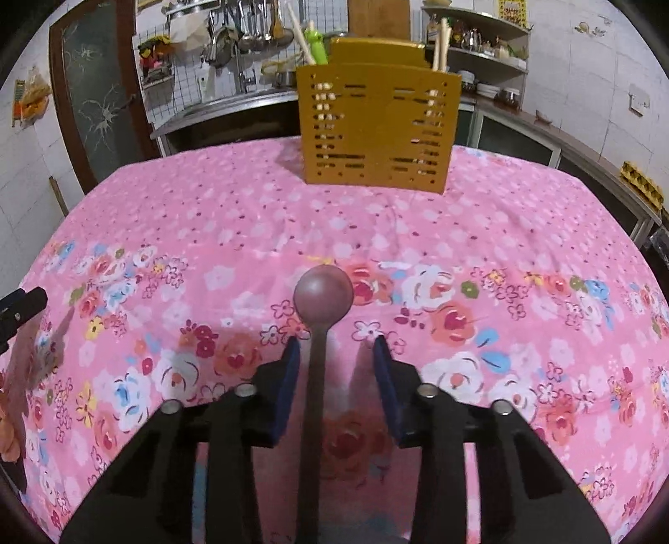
**Of the two, pixel (257, 277) and pixel (476, 230), which one is farther back?
(1) pixel (476, 230)
(2) pixel (257, 277)**
1

**From where the camera stands, is pixel (432, 122) or pixel (366, 278) closer?
(1) pixel (432, 122)
(2) pixel (366, 278)**
2

**is pixel (390, 248) more distant from the lens than pixel (544, 197)
(1) Yes
(2) No**
2

**Tell me how far into the scene pixel (368, 66) sits, measured from the camera.
(1) 7 inches
(2) 11 inches
(3) 4 inches**
1

**how far between pixel (368, 66) and pixel (544, 197)
(1) 73 inches
(2) 39 inches
(3) 11 inches
(4) 21 inches**
3

**Next, the distance between pixel (476, 230) and pixel (257, 277).
(1) 69 inches
(2) 7 inches
(3) 33 inches
(4) 16 inches**
2

